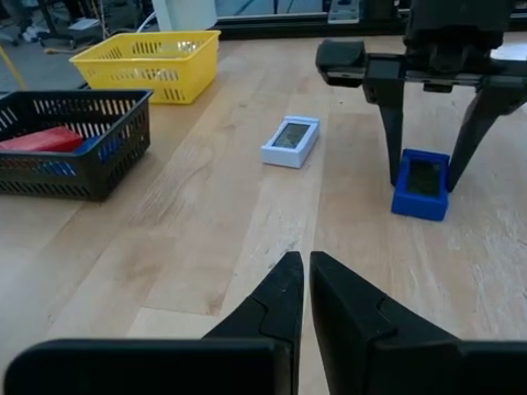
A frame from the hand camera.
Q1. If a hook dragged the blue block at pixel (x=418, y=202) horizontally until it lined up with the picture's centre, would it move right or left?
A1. Left

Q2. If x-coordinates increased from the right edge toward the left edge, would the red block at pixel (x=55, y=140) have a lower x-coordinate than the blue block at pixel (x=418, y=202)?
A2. No

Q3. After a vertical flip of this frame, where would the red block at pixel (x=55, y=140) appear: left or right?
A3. Left

